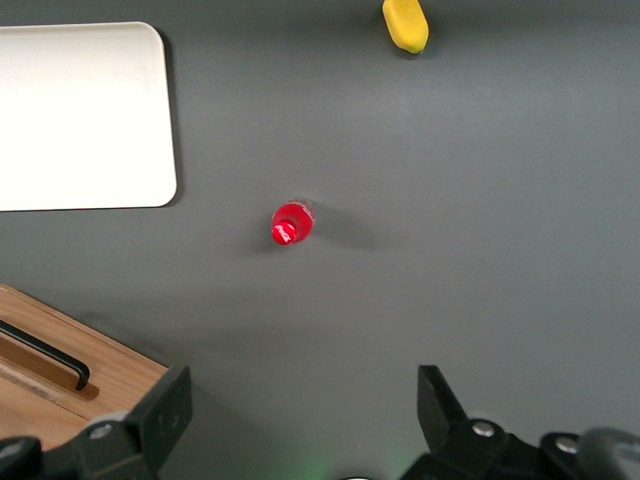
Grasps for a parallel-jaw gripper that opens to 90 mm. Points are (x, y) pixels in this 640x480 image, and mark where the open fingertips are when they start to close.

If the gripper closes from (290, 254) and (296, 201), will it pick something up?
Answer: Yes

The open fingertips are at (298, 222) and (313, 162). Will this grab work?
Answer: No

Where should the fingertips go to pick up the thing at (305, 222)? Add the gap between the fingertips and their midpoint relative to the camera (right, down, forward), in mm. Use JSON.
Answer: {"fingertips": [[282, 256], [296, 199]], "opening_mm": 71, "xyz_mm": [-42, -14, 455]}

